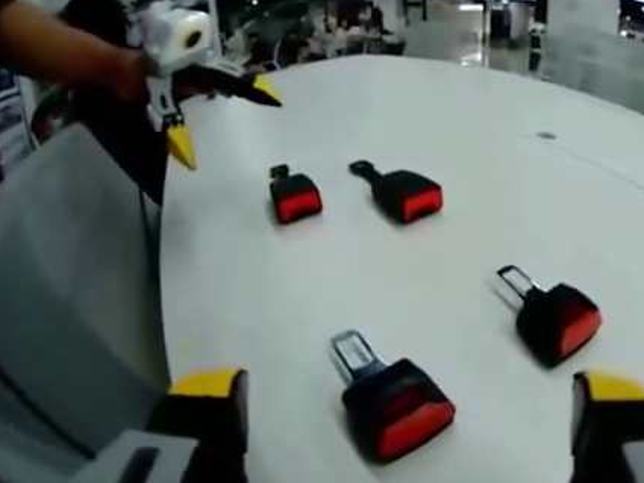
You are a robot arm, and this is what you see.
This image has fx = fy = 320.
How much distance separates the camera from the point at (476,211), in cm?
Around 29.9 centimetres.
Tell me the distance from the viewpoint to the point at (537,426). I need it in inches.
Looks like 5.1 inches.
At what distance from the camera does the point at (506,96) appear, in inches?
Roughly 26.4 inches from the viewpoint.
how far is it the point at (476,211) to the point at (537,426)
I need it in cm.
~22.4 centimetres
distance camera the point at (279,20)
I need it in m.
Around 4.781 metres.
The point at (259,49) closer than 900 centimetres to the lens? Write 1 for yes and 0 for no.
1
